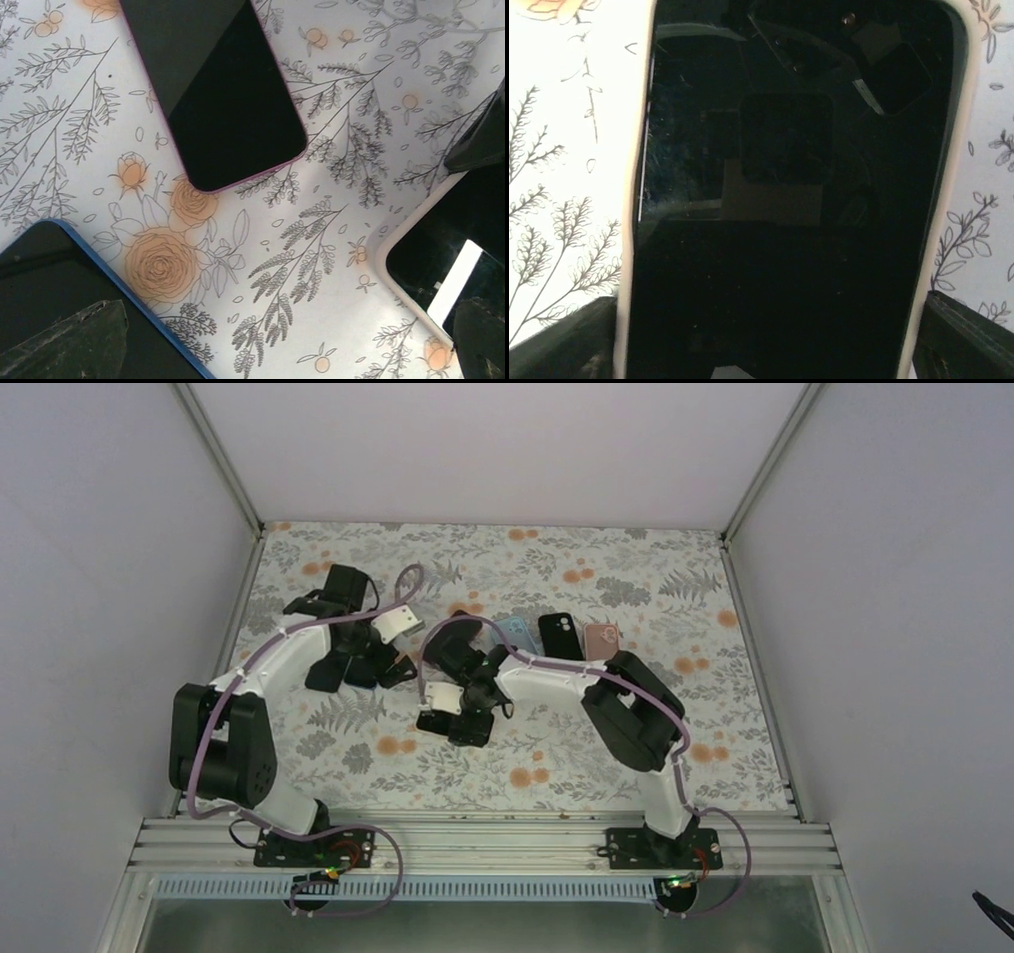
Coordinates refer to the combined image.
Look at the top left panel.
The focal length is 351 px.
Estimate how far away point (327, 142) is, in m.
0.204
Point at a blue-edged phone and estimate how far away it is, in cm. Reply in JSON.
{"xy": [36, 291], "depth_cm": 18.0}
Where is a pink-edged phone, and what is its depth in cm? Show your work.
Location: (214, 89)
Edge pixels: (158, 100), (273, 56)
Apparent size = √((273 - 158)² + (100 - 56)²) = 123 px
True size ≈ 7.0 cm
Depth = focal length · true size / apparent size = 351 · 7.0 / 123 = 20.0 cm
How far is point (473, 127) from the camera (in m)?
0.184
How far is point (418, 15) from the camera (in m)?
0.214
